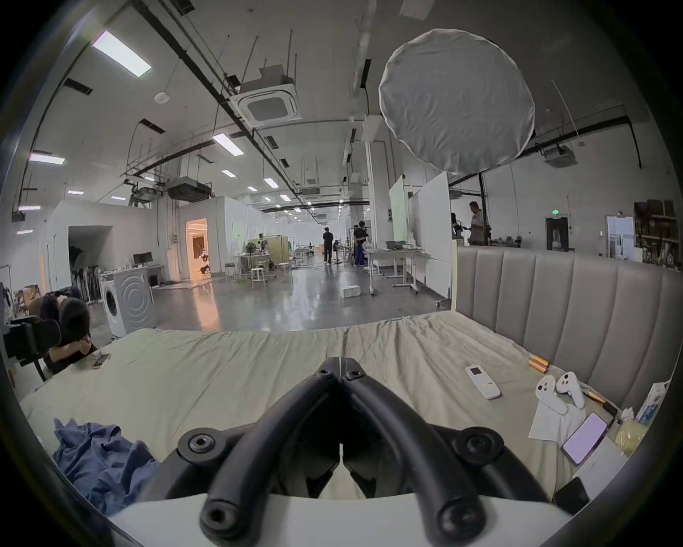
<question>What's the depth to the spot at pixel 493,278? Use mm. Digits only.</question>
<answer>676</answer>
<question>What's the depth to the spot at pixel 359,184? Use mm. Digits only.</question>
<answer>7158</answer>
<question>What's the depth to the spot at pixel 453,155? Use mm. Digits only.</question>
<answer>884</answer>
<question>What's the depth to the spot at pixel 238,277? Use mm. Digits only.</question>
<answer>5679</answer>
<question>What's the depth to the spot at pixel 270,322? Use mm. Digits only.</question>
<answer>2416</answer>
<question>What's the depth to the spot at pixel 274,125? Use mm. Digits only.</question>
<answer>5099</answer>
